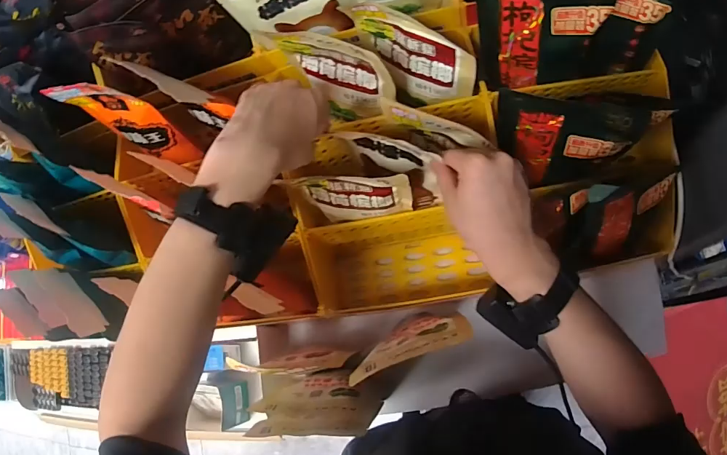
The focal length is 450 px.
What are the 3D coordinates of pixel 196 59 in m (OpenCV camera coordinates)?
(-0.217, -0.226, 0.537)

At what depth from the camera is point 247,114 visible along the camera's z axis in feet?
1.152

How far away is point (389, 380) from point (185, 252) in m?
0.441

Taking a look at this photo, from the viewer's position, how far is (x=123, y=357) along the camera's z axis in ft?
0.908

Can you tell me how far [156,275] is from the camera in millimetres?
295

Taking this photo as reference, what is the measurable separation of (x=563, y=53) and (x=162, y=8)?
0.465 m

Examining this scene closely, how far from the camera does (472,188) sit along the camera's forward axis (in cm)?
36.5

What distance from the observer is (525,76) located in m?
0.484

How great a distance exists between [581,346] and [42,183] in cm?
73.3

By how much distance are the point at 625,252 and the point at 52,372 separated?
3.184 feet

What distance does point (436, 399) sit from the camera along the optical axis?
2.060 ft

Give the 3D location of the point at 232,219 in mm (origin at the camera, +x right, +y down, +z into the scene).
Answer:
(-96, -6, 320)

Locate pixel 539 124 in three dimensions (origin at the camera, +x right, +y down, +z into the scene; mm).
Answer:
(183, -103, 425)

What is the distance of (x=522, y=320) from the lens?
39.3cm

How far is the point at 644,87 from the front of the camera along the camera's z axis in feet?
1.532

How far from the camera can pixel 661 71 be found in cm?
46.2

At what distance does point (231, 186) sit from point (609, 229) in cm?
43.9

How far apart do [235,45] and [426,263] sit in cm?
42.2
